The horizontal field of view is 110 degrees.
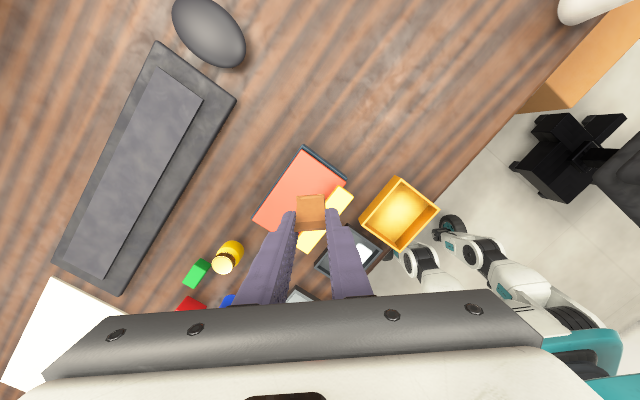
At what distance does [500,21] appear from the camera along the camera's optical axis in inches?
17.34

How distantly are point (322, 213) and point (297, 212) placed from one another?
23mm

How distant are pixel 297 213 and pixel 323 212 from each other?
2.3 centimetres

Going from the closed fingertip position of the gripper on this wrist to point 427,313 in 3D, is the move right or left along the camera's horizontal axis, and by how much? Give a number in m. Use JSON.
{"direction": "right", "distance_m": 0.039}

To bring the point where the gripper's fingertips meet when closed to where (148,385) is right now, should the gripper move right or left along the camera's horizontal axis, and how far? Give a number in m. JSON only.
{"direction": "left", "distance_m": 0.031}

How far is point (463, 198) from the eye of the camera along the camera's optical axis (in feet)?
4.373

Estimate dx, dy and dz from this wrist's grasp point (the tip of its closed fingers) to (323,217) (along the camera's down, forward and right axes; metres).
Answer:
(-0.005, -0.014, 0.011)

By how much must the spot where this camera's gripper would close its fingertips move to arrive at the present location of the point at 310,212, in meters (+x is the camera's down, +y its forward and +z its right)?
(-0.009, -0.007, -0.001)

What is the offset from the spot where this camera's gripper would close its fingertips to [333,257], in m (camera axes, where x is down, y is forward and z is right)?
(0.011, -0.086, 0.015)

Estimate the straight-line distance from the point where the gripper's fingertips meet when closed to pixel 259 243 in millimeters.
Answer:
398

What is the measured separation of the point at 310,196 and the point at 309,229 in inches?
1.87

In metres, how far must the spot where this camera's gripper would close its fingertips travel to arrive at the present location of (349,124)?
0.346

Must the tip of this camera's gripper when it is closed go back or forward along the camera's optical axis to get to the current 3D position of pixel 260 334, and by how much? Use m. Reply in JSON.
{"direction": "back", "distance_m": 0.144}

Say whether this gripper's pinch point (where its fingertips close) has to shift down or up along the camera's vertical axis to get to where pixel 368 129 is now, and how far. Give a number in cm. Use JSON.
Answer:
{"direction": "up", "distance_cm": 17.5}

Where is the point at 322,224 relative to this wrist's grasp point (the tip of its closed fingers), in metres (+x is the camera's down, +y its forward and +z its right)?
(0.000, -0.025, 0.010)

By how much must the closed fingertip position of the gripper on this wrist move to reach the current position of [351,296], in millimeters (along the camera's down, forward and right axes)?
(18, -118, 20)

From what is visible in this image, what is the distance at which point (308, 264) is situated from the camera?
584mm

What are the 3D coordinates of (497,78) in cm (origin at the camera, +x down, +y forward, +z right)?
(-25.3, 46.8, 37.0)

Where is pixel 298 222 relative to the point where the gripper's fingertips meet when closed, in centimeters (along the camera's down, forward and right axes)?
(-0.1, -1.7, -1.0)

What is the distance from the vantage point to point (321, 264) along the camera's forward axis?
0.576m
